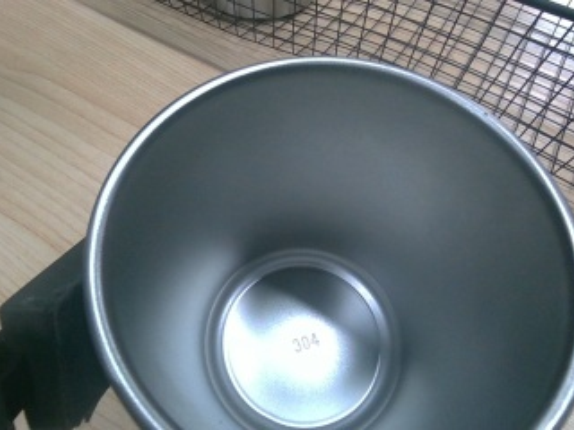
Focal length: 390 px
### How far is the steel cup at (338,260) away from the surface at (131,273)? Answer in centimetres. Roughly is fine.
6

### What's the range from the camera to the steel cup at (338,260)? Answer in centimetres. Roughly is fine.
12

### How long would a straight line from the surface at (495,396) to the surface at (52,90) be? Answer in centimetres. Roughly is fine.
26

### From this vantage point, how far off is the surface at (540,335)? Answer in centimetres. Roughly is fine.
7

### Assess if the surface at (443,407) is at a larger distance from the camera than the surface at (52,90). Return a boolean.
False

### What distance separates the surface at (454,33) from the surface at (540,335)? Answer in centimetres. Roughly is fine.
25

